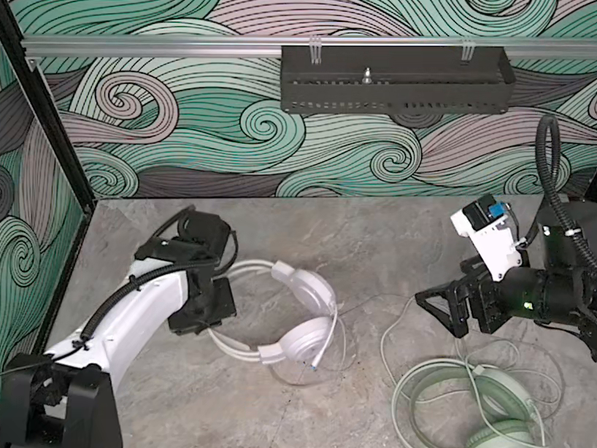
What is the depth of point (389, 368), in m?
0.96
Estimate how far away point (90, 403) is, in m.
0.45
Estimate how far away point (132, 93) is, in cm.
108.2
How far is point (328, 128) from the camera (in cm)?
113.7
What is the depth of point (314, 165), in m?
1.21
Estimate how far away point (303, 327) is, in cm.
82.7
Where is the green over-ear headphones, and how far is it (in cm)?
(503, 442), 77.8 cm
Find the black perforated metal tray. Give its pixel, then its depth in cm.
(362, 79), 93.0 cm
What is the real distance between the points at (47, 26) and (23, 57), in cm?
7.2
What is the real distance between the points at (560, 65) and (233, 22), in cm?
63.6
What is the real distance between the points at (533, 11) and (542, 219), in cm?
60.8
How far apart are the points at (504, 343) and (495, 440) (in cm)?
25.7
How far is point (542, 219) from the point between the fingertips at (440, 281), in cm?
19.6
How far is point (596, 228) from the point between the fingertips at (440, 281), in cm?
23.5
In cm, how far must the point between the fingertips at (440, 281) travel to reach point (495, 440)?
27.6
